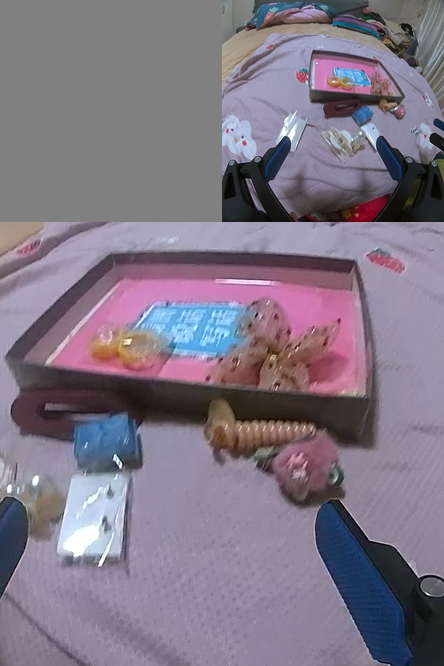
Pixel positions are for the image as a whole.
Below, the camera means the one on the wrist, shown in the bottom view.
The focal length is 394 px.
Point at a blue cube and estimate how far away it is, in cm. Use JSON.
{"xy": [108, 444], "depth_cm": 26.3}
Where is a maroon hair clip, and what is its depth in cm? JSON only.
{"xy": [60, 411], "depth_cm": 30.5}
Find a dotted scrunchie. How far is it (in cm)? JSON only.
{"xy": [271, 350], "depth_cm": 30.8}
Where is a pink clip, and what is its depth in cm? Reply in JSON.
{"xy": [303, 472], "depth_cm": 21.8}
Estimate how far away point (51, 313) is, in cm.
39.2
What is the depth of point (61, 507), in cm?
25.1
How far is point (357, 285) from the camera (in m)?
0.363
